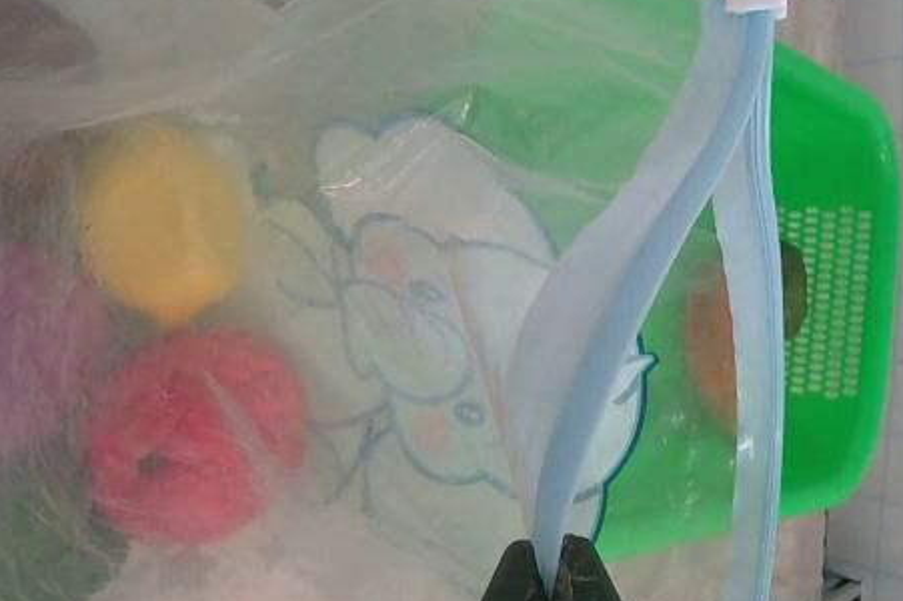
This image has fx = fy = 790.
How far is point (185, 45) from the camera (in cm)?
31.2
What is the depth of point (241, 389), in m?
0.310
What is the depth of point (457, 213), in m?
0.348
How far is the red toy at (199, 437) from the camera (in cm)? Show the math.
Physical size ≈ 8.1 cm
Edge pixels: (89, 437), (305, 437)
Apparent size = 305 - 89 = 216 px
Distance from the camera = focal length · physical size / apparent size = 790 · 8.1 / 216 = 29.6 cm
